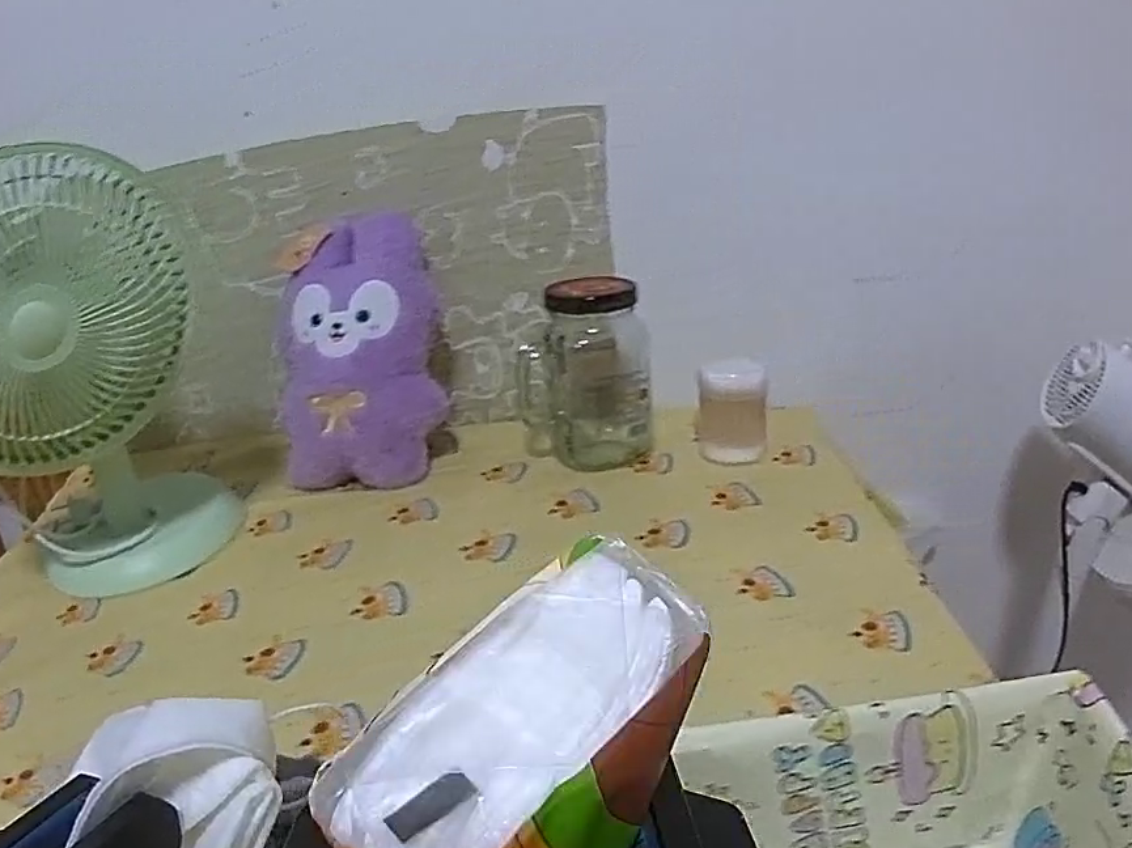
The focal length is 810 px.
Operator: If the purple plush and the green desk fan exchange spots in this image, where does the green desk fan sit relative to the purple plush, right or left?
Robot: right
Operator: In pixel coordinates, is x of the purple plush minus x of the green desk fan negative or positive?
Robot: positive
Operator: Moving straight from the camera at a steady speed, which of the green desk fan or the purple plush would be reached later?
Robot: the purple plush
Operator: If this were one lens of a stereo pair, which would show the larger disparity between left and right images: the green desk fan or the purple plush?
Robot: the green desk fan
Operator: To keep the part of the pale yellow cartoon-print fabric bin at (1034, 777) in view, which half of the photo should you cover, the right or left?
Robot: left
